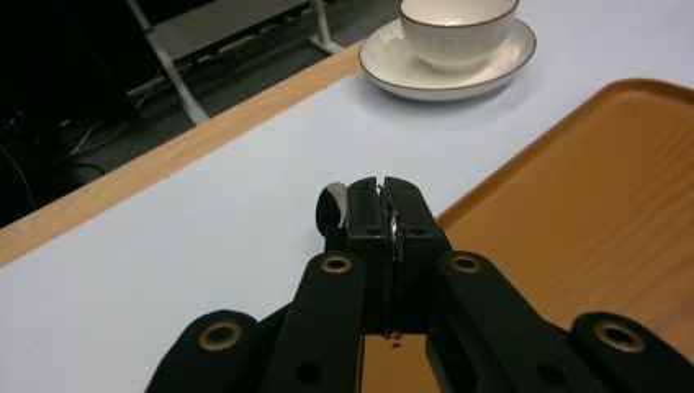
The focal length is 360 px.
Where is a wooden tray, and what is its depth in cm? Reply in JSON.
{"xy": [576, 218], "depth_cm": 24.2}
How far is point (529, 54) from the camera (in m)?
0.333
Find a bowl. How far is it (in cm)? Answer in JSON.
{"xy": [454, 28], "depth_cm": 31.2}
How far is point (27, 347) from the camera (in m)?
0.252
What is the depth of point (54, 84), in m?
1.451
